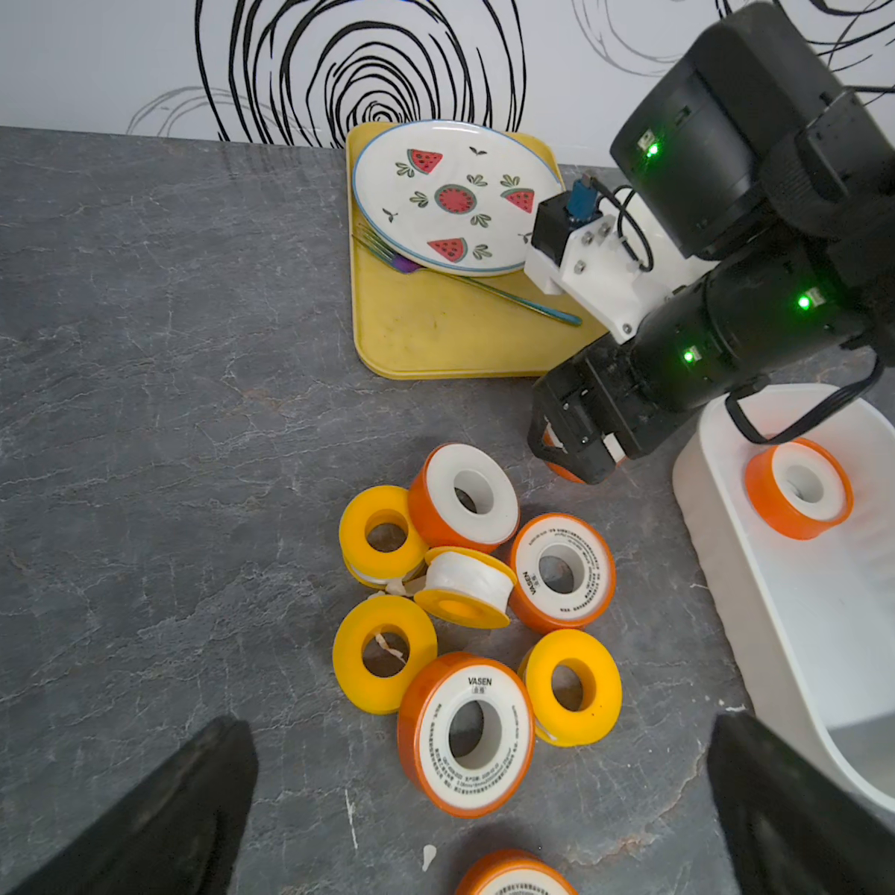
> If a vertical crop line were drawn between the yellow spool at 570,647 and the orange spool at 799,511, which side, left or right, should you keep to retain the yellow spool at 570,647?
Left
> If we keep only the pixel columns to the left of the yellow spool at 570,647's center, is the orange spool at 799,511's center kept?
No
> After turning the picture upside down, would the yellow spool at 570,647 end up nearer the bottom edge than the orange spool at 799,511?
No
